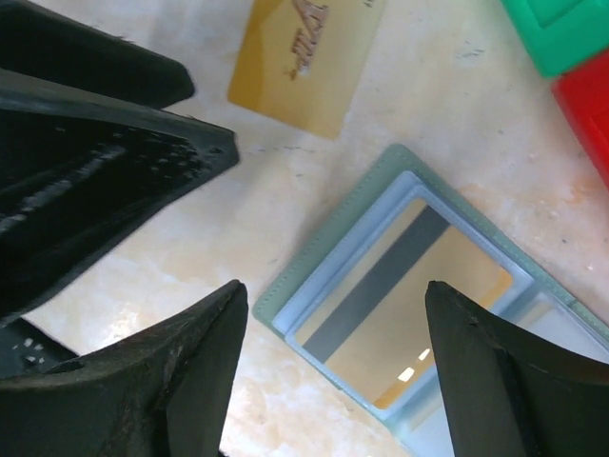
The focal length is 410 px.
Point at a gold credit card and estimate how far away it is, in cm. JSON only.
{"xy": [308, 37], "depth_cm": 17.5}
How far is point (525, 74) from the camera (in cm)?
16.5
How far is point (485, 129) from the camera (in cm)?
17.1
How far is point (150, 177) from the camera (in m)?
0.118
